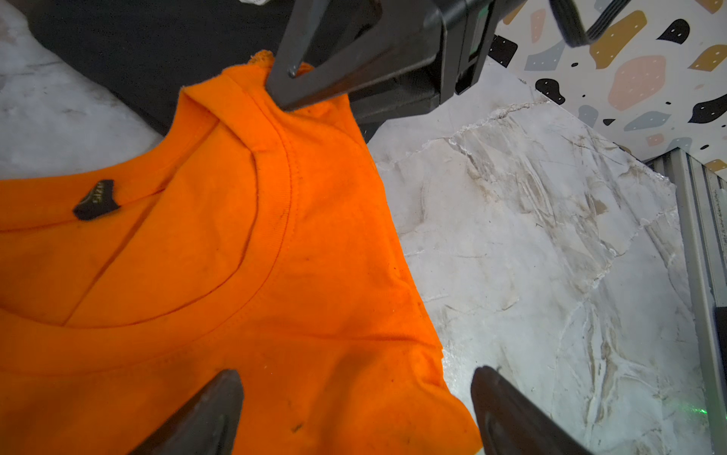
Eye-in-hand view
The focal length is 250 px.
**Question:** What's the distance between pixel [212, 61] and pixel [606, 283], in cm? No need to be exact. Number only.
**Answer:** 36

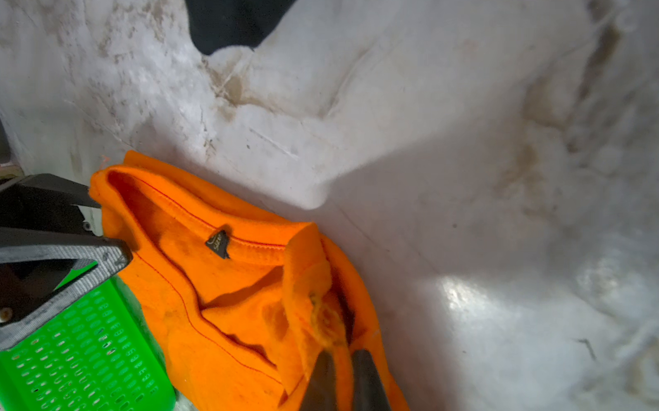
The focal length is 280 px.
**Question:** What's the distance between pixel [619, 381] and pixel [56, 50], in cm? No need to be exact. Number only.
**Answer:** 37

